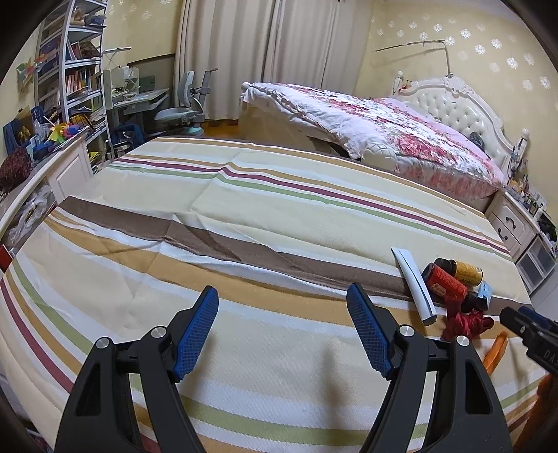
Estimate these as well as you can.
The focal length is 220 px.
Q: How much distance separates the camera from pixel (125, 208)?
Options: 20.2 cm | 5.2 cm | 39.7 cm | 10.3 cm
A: 20.2 cm
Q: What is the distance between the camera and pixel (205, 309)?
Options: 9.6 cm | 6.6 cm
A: 9.6 cm
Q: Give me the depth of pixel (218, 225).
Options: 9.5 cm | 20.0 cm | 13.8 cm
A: 20.0 cm
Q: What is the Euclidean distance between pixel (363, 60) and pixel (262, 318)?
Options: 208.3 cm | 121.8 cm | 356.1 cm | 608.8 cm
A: 356.1 cm
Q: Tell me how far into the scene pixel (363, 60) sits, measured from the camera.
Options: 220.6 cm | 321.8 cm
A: 220.6 cm
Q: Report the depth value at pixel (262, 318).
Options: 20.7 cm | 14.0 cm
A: 14.0 cm
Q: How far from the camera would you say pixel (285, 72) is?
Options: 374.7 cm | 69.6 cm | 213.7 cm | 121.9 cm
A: 213.7 cm
